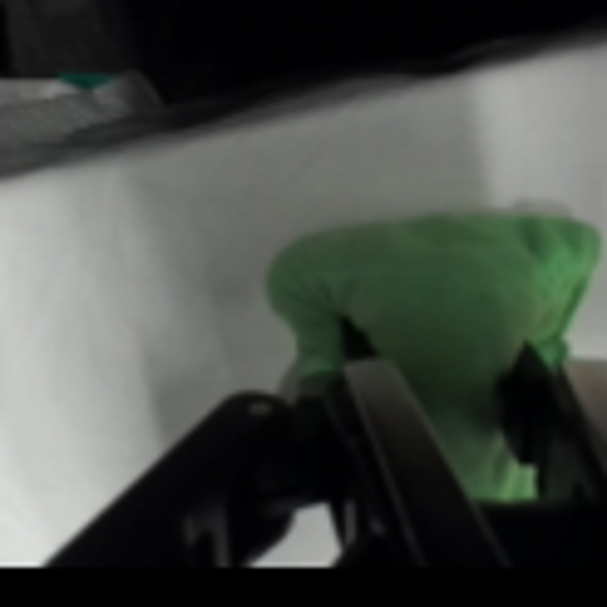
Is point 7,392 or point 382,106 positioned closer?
point 382,106

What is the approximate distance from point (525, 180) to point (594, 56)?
0.120ft

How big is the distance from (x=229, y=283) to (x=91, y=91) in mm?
591

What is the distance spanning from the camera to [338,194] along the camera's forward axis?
164 mm

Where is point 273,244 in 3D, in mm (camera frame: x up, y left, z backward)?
(17, 8, -168)

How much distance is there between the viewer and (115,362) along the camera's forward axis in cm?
17.7

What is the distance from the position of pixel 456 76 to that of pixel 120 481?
6.06 inches

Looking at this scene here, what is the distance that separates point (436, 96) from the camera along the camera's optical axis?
157mm

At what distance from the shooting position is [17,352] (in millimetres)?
175

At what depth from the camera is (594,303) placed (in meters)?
0.173

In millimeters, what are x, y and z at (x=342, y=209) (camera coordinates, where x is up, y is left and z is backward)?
(26, -11, -165)

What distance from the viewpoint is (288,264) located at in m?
0.159

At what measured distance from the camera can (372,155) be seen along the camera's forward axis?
0.161 m

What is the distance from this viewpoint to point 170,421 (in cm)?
18.2

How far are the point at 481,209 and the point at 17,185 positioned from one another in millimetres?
129

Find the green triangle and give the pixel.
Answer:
[436,283]
